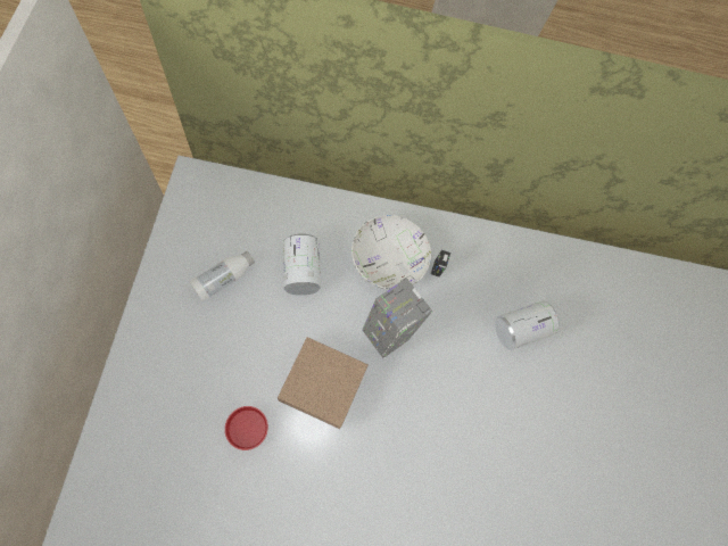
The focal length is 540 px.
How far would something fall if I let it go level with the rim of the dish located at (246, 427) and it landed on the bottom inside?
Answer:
about 2.1 centimeters
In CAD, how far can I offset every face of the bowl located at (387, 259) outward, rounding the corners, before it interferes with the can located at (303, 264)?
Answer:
about 6.6 centimeters
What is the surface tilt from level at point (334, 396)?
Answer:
about 0°
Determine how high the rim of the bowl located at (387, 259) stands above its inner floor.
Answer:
about 4.5 centimeters
